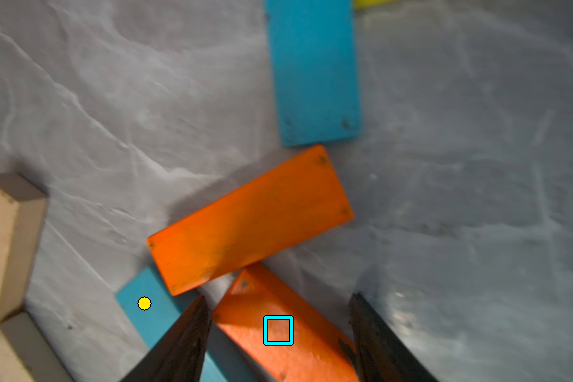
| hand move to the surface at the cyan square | Left: 0.1 centimetres, down: 0.2 centimetres, back: 0.8 centimetres |
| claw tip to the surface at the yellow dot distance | 6.9 centimetres |
